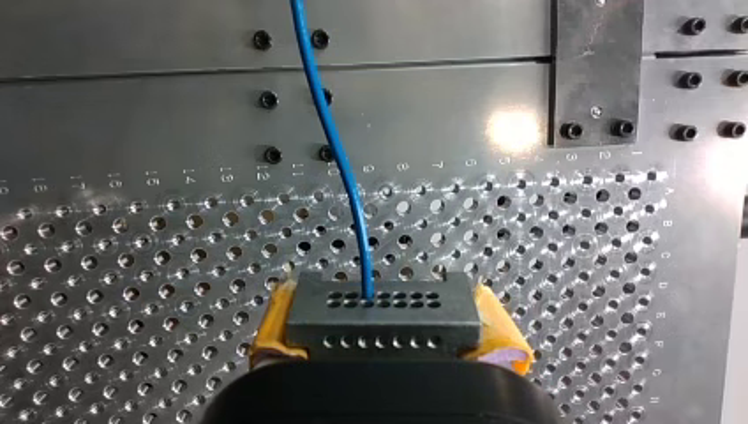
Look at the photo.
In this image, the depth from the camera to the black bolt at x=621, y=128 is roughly 0.304 m.
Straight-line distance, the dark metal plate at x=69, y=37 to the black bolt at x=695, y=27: 0.342 m.
